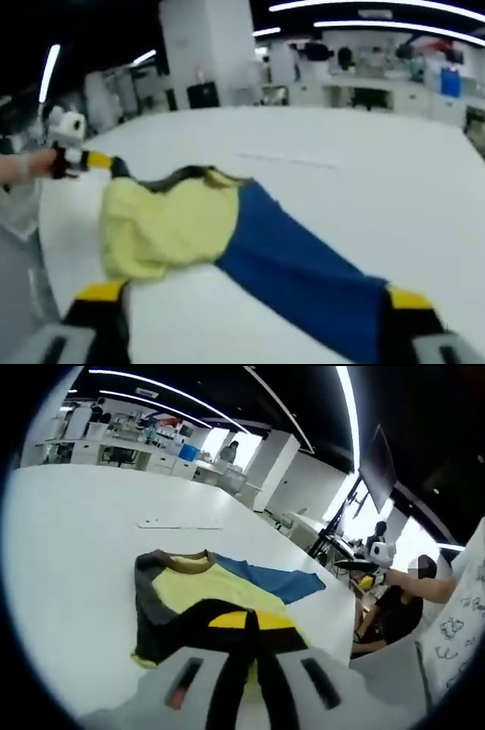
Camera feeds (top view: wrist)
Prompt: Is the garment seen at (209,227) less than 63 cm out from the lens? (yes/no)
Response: Yes

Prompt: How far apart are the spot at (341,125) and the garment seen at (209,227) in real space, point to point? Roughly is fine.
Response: 63 cm

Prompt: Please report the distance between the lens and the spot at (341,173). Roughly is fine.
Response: 45 cm

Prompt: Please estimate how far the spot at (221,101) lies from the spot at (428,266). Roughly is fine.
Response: 292 cm

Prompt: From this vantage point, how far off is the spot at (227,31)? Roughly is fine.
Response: 261 cm

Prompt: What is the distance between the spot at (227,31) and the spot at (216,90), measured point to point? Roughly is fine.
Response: 91 cm

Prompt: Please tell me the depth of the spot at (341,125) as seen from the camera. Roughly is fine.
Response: 74 cm

